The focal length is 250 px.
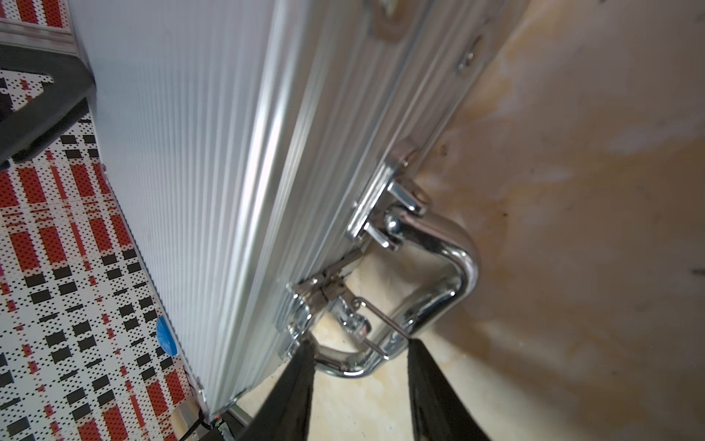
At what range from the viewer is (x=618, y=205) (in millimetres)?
60

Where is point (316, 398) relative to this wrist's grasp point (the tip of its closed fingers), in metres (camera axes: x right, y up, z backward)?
(-0.026, -0.070, -0.082)

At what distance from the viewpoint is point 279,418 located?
6.2 centimetres

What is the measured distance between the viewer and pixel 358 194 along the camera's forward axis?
7.4cm

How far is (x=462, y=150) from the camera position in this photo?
0.081 metres

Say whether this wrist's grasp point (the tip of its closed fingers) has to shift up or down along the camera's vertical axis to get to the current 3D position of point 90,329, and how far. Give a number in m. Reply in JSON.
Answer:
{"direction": "down", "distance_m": 0.163}

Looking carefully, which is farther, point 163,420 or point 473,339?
point 163,420

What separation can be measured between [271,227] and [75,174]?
745mm

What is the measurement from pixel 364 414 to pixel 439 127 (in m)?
0.150

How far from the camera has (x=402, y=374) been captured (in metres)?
0.119

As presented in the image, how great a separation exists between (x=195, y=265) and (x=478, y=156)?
0.355 feet

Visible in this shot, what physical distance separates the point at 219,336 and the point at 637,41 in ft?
0.475

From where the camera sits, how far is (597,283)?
66mm

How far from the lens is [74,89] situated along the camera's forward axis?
13.7cm

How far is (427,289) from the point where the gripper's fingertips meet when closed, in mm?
38

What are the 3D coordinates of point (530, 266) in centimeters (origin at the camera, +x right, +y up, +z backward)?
(5.5, -1.4, -7.5)

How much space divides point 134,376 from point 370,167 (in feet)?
2.469

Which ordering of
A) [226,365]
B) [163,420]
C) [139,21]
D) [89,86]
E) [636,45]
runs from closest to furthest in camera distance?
[636,45] < [139,21] < [226,365] < [89,86] < [163,420]

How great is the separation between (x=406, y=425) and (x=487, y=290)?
8.6 centimetres

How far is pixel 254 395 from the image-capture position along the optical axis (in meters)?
0.285

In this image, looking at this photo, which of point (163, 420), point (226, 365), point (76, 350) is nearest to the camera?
point (226, 365)

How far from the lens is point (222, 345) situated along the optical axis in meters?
0.096

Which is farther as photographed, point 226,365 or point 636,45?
point 226,365

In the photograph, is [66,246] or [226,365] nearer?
[226,365]

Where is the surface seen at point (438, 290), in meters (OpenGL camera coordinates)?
(0.032, -0.024, -0.090)

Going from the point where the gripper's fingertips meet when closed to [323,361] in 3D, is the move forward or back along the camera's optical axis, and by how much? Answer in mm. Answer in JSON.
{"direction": "forward", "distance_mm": 26}

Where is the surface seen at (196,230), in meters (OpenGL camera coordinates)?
(-0.055, -0.004, -0.087)
